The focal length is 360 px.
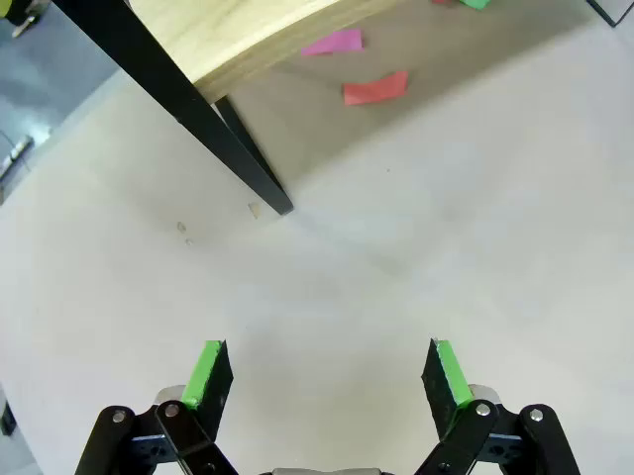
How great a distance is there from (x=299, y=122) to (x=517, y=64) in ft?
0.631

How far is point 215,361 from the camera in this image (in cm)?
12.2

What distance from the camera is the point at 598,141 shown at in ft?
0.753

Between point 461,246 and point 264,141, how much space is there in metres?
0.163

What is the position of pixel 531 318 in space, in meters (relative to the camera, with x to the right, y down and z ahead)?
(0.148, 0.053, 0.221)

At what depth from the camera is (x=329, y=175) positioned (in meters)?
0.252

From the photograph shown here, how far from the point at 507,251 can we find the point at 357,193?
0.376ft

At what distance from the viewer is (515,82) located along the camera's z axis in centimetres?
24.4

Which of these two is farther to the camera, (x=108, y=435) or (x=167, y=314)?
(x=167, y=314)

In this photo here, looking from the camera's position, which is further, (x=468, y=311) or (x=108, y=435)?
(x=468, y=311)

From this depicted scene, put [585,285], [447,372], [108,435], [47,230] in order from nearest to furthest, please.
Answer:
[108,435], [447,372], [585,285], [47,230]

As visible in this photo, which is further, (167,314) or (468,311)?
(167,314)

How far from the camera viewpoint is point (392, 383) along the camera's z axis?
0.227 metres

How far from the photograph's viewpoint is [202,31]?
0.315ft

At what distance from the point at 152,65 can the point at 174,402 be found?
0.094 meters

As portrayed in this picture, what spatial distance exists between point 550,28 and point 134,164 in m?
0.403

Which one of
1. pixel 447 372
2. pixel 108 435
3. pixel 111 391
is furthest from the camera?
pixel 111 391

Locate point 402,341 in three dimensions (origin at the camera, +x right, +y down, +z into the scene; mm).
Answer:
(54, 66, 230)

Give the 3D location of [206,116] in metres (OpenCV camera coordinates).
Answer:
(-0.038, -0.042, 0.109)

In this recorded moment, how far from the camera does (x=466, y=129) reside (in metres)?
0.244

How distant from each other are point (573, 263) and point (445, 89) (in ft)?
0.542

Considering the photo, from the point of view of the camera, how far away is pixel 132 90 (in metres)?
0.287

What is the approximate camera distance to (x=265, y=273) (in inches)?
9.73
